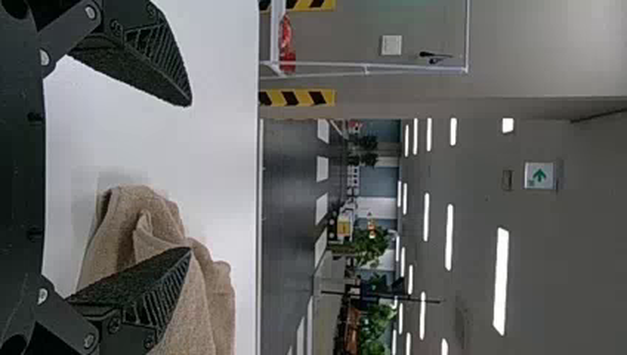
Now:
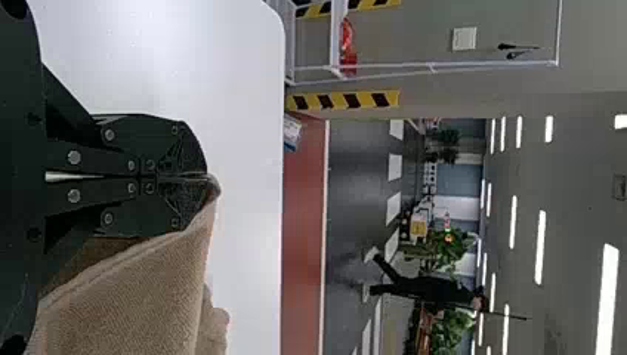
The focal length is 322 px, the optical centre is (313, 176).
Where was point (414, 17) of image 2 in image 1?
[348, 21]
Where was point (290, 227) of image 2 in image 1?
hidden
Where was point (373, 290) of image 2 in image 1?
[305, 290]
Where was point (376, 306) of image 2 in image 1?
[308, 306]
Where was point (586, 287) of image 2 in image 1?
[485, 267]
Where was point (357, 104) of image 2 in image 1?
[295, 101]
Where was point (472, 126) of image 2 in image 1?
[389, 132]
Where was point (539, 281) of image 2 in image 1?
[448, 267]
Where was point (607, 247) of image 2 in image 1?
[499, 231]
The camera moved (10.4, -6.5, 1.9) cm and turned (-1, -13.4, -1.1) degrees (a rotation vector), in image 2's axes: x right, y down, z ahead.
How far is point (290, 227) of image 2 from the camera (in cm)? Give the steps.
Match in image 1: hidden, so can't triangulate
Depth ≈ 254.7 cm
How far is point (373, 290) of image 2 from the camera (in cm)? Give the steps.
Match in image 1: (305, 290)
Lens distortion: small
With the camera's turn undone = (305, 290) rotated by (1, 13.4, 1.1) degrees = (379, 287)
Disparity in x = 379 - 373 = 6 px, too small to triangulate
Depth ≈ 552.8 cm
